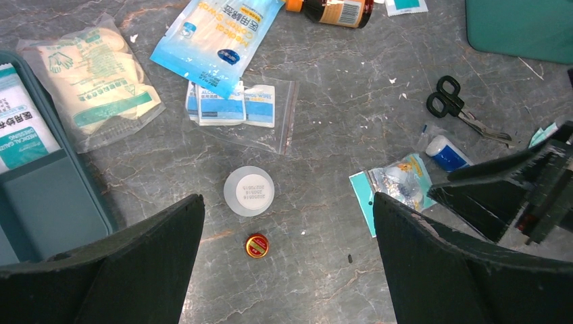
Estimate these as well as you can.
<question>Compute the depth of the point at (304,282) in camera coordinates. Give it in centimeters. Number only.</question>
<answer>33.1</answer>
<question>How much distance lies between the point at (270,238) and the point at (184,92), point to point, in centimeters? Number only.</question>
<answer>18.9</answer>
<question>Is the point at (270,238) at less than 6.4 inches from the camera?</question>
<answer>no</answer>
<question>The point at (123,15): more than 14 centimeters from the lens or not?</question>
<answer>yes</answer>
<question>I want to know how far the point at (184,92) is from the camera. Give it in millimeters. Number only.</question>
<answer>325</answer>
